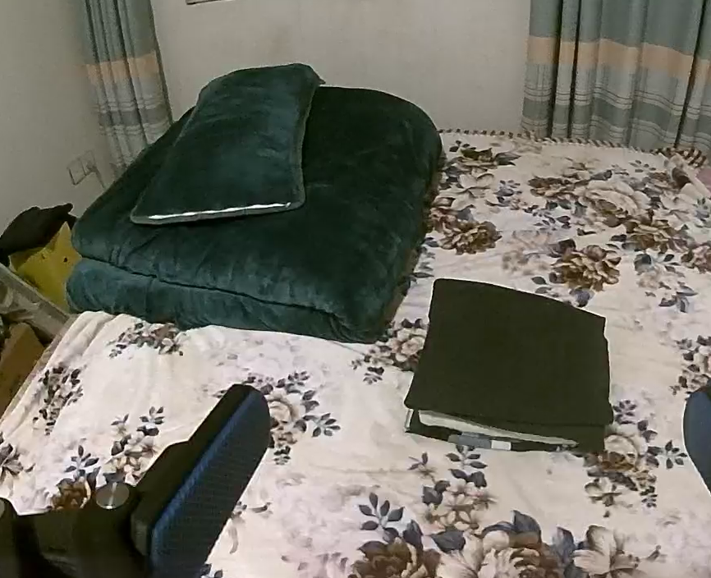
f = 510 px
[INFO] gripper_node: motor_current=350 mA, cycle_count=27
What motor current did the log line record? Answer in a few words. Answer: 350 mA
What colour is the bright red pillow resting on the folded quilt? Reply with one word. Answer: Green
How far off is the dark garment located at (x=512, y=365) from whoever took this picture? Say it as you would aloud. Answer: Sixty centimetres.
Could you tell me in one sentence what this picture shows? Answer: A gripper reaches over a bed with a floral cover, on which lie a folded dark green quilt topped with a matching pillow and a neatly folded dark cloth item, with striped curtains behind.
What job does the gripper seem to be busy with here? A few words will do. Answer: Folding or tidying fabric items
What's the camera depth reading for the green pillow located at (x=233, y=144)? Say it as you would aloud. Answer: Eighty-nine centimetres.
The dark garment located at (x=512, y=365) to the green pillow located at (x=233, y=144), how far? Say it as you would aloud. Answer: Sixty-two centimetres.
